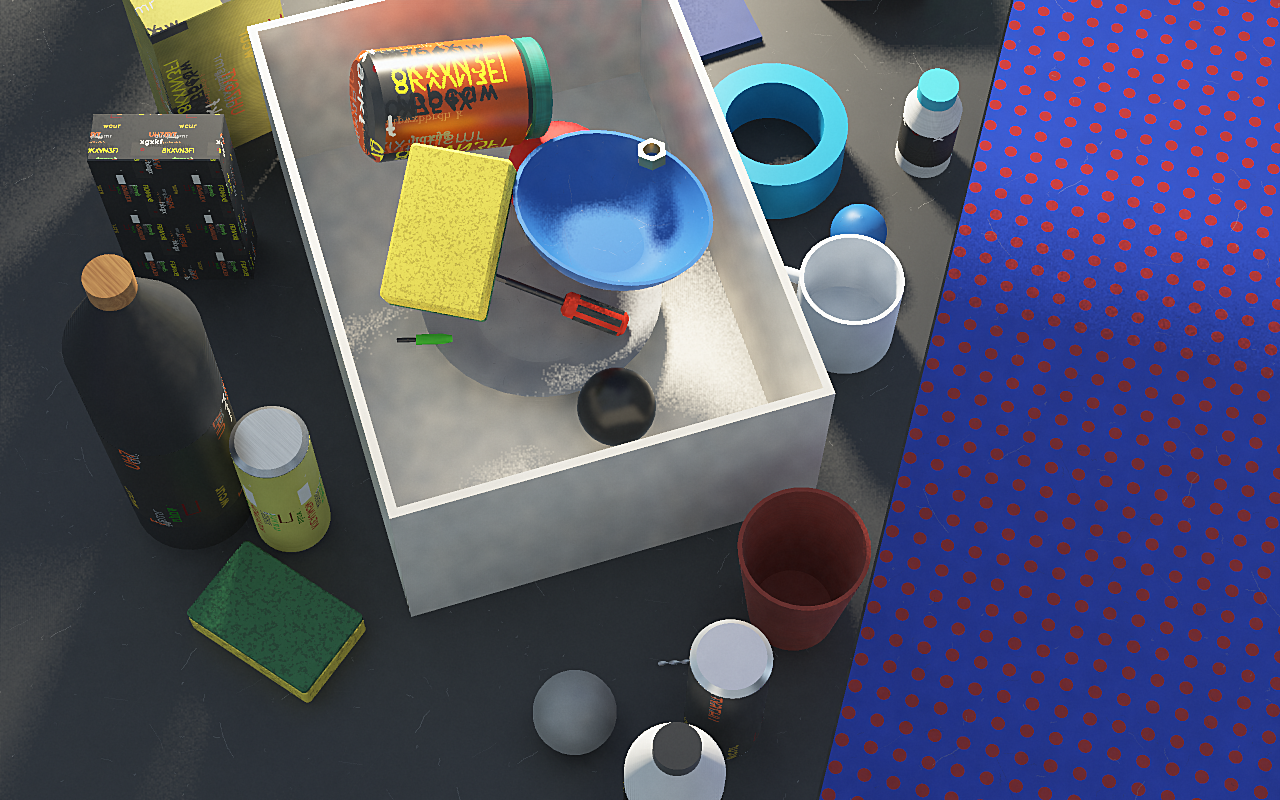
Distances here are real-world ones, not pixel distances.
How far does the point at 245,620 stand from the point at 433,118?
37.0 cm

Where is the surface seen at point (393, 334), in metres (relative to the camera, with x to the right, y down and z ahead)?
(-0.184, -0.049, 1.626)

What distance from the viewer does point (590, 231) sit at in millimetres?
1561

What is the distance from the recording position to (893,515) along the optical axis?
8.077 ft

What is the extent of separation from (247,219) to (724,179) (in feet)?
1.185

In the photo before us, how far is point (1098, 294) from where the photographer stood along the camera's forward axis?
8.518ft

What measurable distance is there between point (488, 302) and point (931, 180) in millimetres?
397

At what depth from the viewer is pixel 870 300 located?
1643 mm

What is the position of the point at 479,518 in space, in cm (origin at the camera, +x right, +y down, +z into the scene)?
(-10.5, 7.7, 141.8)

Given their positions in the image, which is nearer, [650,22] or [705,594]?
[705,594]

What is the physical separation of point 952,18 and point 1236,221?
3.279 feet

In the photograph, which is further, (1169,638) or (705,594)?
(1169,638)

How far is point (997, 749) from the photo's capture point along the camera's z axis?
2.339 metres

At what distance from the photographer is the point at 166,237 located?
1593 millimetres

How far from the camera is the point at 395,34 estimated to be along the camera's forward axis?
1.598 m

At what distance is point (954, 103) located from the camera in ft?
5.357

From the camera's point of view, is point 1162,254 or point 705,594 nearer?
point 705,594
